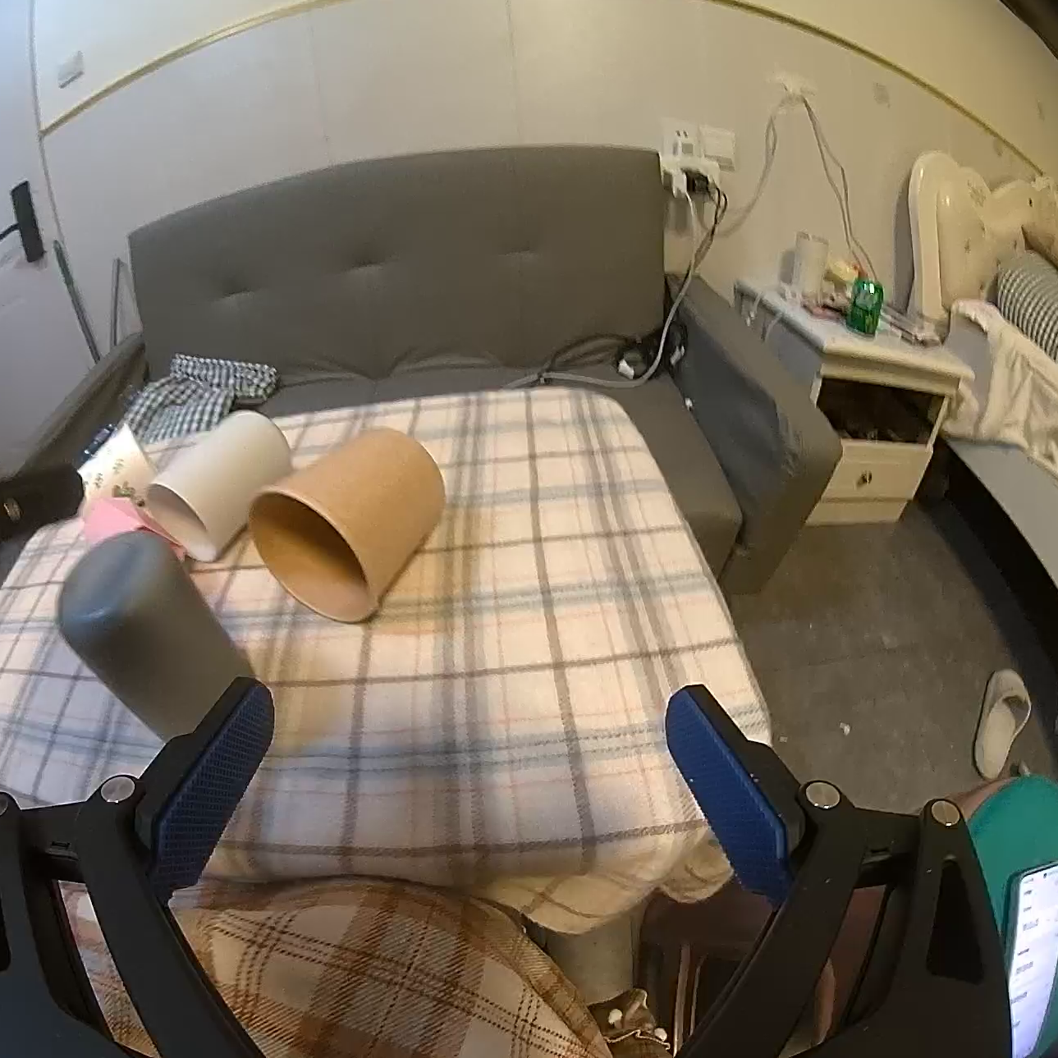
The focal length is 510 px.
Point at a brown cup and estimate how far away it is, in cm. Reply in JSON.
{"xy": [350, 519], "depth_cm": 23.6}
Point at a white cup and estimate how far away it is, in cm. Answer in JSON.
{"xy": [200, 496], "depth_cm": 29.1}
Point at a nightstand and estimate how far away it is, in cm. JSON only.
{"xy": [875, 404], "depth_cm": 95.8}
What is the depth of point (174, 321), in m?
0.92
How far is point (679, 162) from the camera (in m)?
0.75
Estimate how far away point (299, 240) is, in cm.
83.4
